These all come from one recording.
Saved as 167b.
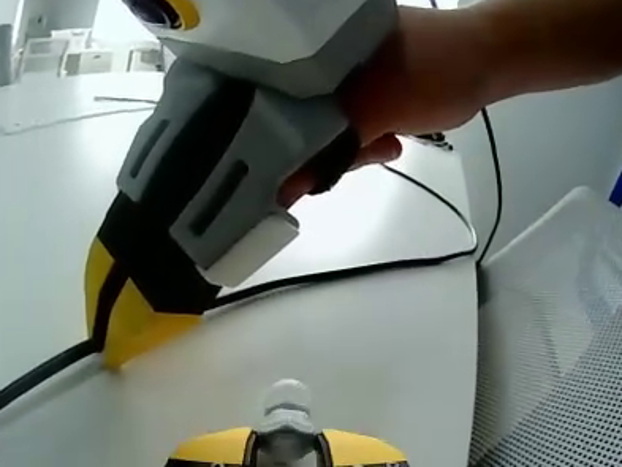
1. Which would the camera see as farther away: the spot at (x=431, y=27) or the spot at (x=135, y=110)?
The spot at (x=135, y=110).
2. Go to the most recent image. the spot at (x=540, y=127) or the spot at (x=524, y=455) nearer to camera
The spot at (x=524, y=455).
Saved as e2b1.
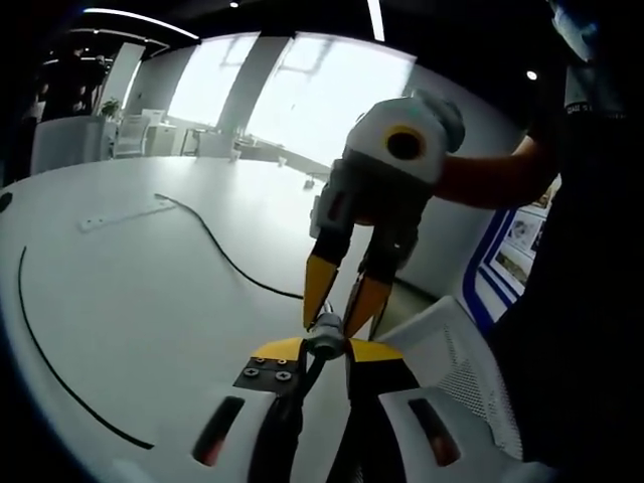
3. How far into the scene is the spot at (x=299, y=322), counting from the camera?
0.335 m.
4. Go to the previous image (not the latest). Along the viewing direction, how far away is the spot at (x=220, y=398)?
0.123 m.
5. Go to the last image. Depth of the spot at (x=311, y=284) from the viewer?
0.136 m.
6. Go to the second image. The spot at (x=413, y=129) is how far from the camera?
0.113 m.
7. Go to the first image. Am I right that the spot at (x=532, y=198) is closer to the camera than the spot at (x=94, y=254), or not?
No.
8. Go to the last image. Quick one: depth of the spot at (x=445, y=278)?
2.183 m.
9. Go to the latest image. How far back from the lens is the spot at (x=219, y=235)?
0.460 m.
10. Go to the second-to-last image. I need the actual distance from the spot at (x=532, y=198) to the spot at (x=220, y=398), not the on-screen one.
2.454 m.
